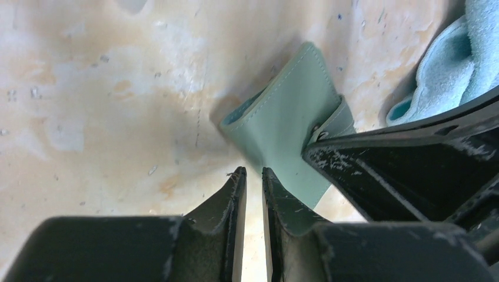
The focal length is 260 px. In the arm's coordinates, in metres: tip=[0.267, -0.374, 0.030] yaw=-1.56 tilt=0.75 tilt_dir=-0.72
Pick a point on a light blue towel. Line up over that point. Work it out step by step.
Light blue towel: pixel (458, 70)
Where the gripper would land: (249, 170)
Error right in the image ≈ 0.215 m
Error up in the image ≈ 0.053 m
Image right, in the arm's axes = (cos(yaw), sin(yaw)) = (cos(-1.56), sin(-1.56)) = (0.011, -1.000)
Image up, in the arm's axes = (-sin(yaw), cos(yaw)) = (1.000, 0.011)
Move = error right × image right + error up × image up = 0.215 × (0.011, -1.000) + 0.053 × (1.000, 0.011) = (0.055, -0.214) m
New position = tip + move = (0.267, -0.374) + (0.055, -0.214) = (0.322, -0.588) m
Length of the move = √(0.055² + (-0.214)²) = 0.221 m
Lined up already (within 0.02 m)? 0.221 ≥ 0.02, so no
